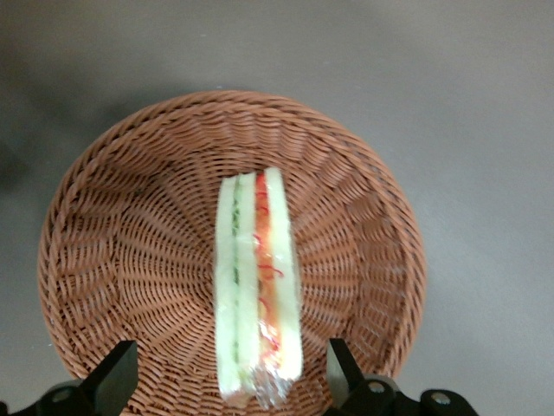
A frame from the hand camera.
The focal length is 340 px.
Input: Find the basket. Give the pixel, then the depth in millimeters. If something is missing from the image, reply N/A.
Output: column 131, row 251, 289mm
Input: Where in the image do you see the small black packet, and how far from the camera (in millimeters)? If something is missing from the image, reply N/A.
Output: N/A
